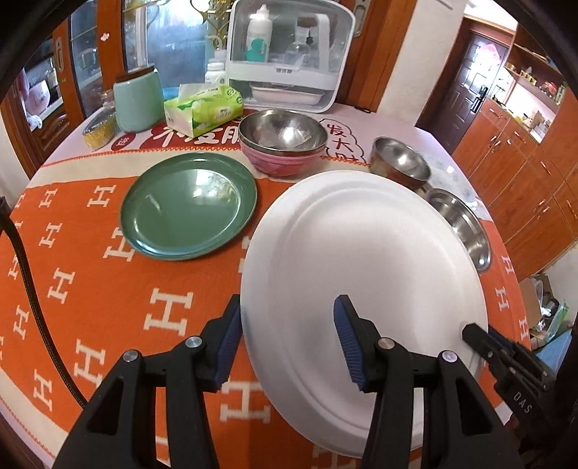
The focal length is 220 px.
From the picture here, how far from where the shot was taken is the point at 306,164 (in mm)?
270

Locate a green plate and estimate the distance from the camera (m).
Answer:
[188, 206], 0.250 m

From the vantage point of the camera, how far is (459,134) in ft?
6.03

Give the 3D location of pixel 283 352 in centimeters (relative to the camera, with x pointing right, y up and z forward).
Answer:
(-0.2, -5.3, 10.1)

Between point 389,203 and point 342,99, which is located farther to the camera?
point 342,99

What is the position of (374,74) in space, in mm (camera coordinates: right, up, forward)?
(240, 474, 447)

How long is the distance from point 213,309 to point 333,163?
0.937 ft

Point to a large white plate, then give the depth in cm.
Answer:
(365, 267), 16.1 cm

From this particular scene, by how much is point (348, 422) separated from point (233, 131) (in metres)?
0.43

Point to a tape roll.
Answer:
[99, 130]

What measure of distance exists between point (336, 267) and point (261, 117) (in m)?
0.25

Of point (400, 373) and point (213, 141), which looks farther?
point (213, 141)

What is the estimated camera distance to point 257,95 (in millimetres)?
406

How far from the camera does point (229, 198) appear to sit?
0.26 meters

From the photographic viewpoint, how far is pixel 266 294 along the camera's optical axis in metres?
0.11

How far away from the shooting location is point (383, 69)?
42.7 cm

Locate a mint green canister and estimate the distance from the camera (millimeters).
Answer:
[139, 99], 284 millimeters

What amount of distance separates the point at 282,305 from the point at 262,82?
1.495 ft

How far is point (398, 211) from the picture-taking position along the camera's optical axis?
18.3 centimetres

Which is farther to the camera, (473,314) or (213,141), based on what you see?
(213,141)

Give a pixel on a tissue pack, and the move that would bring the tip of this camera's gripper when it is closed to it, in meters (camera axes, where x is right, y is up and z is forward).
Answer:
(202, 108), offset (-0.144, 0.266, 0.176)

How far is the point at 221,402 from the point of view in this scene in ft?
0.50

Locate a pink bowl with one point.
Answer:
[284, 144]
